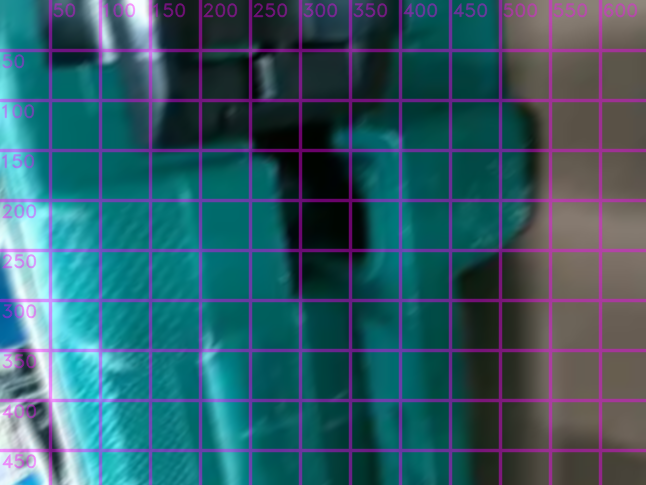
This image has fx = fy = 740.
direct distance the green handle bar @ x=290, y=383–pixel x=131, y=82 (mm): 57
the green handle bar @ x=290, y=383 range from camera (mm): 128
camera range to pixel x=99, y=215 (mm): 111
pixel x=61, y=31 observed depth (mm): 109
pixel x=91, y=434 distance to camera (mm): 151
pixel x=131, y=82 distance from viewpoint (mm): 110
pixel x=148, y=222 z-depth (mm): 113
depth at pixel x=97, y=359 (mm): 118
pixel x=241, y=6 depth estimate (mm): 110
